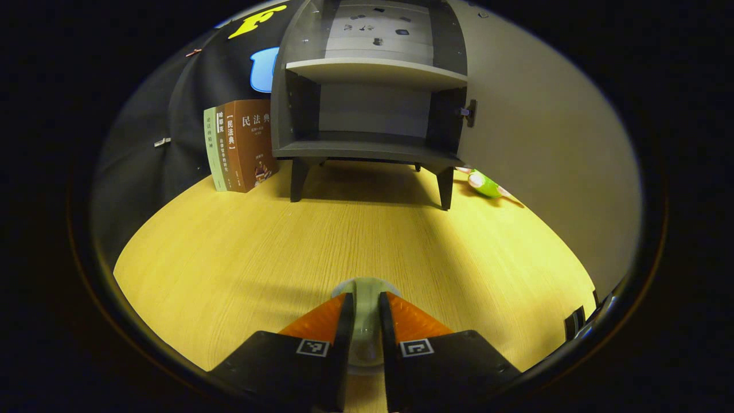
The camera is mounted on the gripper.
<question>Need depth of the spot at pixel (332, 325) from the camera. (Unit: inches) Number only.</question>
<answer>3.3</answer>
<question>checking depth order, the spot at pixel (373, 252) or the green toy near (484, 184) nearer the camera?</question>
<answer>spot at pixel (373, 252)</answer>
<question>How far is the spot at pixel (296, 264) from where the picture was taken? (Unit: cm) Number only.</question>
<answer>24.7</answer>
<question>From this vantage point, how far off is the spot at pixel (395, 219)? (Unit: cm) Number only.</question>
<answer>35.7</answer>
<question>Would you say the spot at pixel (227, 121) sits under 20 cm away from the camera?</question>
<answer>no</answer>
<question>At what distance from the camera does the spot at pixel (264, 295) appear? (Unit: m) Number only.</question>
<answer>0.192</answer>
